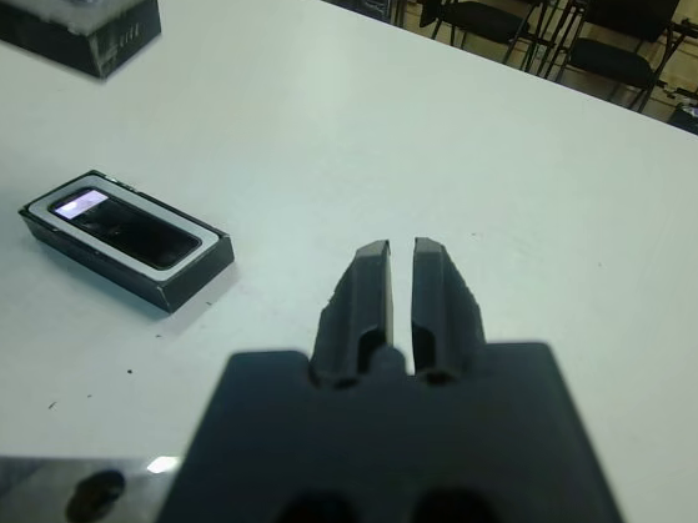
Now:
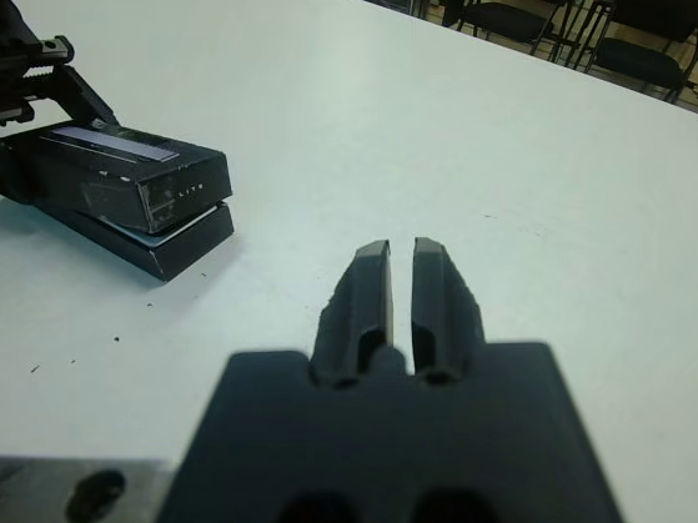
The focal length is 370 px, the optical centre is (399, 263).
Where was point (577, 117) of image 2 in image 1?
[554, 131]
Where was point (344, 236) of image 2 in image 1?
[338, 259]
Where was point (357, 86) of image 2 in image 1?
[343, 102]
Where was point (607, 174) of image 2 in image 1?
[582, 188]
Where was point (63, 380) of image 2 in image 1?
[80, 414]
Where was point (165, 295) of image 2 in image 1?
[172, 325]
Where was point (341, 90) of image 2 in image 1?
[328, 107]
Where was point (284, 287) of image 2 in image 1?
[285, 313]
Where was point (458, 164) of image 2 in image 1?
[444, 182]
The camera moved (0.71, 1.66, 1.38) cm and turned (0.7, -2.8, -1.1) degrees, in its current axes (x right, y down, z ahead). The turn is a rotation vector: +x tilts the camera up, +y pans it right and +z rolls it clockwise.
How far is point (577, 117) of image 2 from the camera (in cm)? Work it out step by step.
Match in image 1: (554, 131)
Lens distortion: small
Corrected for the turn = (554, 131) rotated by (-0.7, 2.8, 1.1) degrees = (578, 136)
Parallax in y = 136 − 117 = 19 px
Pixels from centre = 136 − 263 = -127 px
Depth = (focal length × move down − pixels from centre × move ahead) / parallax = (370 × 1.66 − (-127) × 1.38) / 19 = (614.2 − (-175.26)) / 19 = 789.46 / 19 = 41.6 cm
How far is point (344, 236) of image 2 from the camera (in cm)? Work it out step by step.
Match in image 1: (338, 259)
Lens distortion: small
Corrected for the turn = (338, 259) rotated by (-0.7, 2.8, 1.1) degrees = (356, 263)
Parallax in y = 263 − 236 = 27 px
Pixels from centre = 263 − 263 = 0 px
Depth = (focal length × move down − pixels from centre × move ahead) / parallax = (370 × 1.66 − 0 × 1.38) / 27 = (614.2 − 0) / 27 = 614.2 / 27 = 22.7 cm
